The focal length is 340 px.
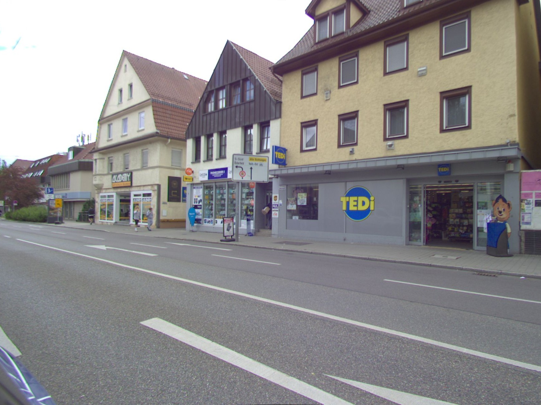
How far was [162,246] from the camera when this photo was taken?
14.7 metres

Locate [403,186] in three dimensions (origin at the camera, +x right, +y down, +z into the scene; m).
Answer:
(5.28, -0.60, 13.15)

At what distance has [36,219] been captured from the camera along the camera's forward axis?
3913cm

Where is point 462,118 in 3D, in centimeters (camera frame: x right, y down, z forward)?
(697, -296, 1198)

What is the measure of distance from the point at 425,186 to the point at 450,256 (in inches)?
132

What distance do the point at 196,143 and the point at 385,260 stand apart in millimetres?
16968

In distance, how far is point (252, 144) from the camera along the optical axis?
1993 cm

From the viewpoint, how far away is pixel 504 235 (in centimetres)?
1008

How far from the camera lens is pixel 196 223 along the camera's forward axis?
75.8 feet

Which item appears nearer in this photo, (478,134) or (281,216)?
(478,134)

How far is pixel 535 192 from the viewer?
10276 millimetres

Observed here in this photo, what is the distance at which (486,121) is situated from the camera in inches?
443

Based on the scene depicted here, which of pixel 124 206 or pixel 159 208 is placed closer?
pixel 159 208

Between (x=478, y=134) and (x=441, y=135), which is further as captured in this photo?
(x=441, y=135)

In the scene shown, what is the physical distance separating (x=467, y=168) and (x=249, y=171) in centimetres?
900

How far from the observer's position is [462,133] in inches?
464

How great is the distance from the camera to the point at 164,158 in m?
26.8

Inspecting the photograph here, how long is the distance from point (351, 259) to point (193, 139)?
637 inches

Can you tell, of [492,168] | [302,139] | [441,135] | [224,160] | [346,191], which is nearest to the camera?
[492,168]

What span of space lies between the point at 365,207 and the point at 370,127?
3312mm

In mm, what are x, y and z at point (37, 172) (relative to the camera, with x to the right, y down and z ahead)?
(-54263, -6868, 81027)

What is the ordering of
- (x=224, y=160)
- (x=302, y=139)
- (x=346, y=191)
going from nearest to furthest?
1. (x=346, y=191)
2. (x=302, y=139)
3. (x=224, y=160)

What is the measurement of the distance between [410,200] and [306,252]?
4.79 meters
